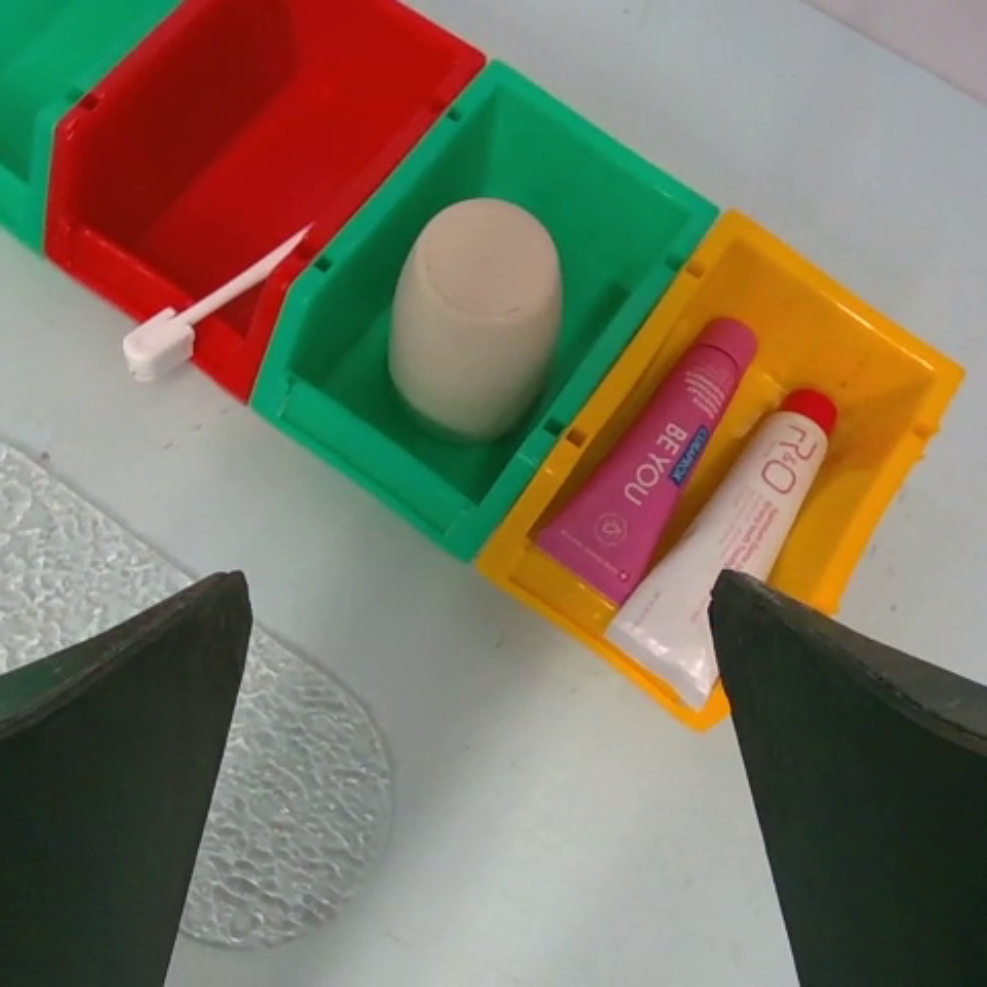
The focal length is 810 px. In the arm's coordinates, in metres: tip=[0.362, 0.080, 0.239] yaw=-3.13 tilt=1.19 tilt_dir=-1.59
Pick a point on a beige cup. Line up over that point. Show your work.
Beige cup: at (478, 307)
Spot straight below the gripper: (443, 680)
Offset right in the image ≈ 0.007 m
Offset up in the image ≈ 0.122 m
Image right, in the arm's axes = (cos(yaw), sin(yaw)) = (cos(-3.13), sin(-3.13)) = (-1.000, -0.012)
Image up, in the arm's axes = (-sin(yaw), cos(yaw)) = (0.012, -1.000)
Move = offset right × image right + offset up × image up = 0.007 × (-1.000, -0.012) + 0.122 × (0.012, -1.000) = (-0.006, -0.122) m
New position = tip + move = (0.362, 0.080) + (-0.006, -0.122) = (0.356, -0.042) m
Distance to move = √((-0.006)² + (-0.122)²) = 0.122 m
Lined up already (within 0.02 m)? 0.122 ≥ 0.02, so no
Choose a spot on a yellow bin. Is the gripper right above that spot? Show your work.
Yellow bin: at (825, 340)
Spot straight below the gripper: (443, 680)
Offset right in the image ≈ 0.163 m
Offset up in the image ≈ 0.141 m
Image right, in the arm's axes = (cos(yaw), sin(yaw)) = (cos(-3.13), sin(-3.13)) = (-1.000, -0.012)
Image up, in the arm's axes = (-sin(yaw), cos(yaw)) = (0.012, -1.000)
Move = offset right × image right + offset up × image up = 0.163 × (-1.000, -0.012) + 0.141 × (0.012, -1.000) = (-0.161, -0.143) m
New position = tip + move = (0.362, 0.080) + (-0.161, -0.143) = (0.201, -0.063) m
Distance to move = √((-0.161)² + (-0.143)²) = 0.215 m
Lined up (within 0.02 m)? 0.215 ≥ 0.02, so no
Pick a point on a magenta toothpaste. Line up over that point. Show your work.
Magenta toothpaste: at (605, 533)
Spot straight below the gripper: (443, 680)
Offset right in the image ≈ 0.065 m
Offset up in the image ≈ 0.056 m
Image right, in the arm's axes = (cos(yaw), sin(yaw)) = (cos(-3.13), sin(-3.13)) = (-1.000, -0.012)
Image up, in the arm's axes = (-sin(yaw), cos(yaw)) = (0.012, -1.000)
Move = offset right × image right + offset up × image up = 0.065 × (-1.000, -0.012) + 0.056 × (0.012, -1.000) = (-0.064, -0.057) m
New position = tip + move = (0.362, 0.080) + (-0.064, -0.057) = (0.298, 0.023) m
Distance to move = √((-0.064)² + (-0.057)²) = 0.086 m
Lined up already (within 0.02 m)? 0.086 ≥ 0.02, so no
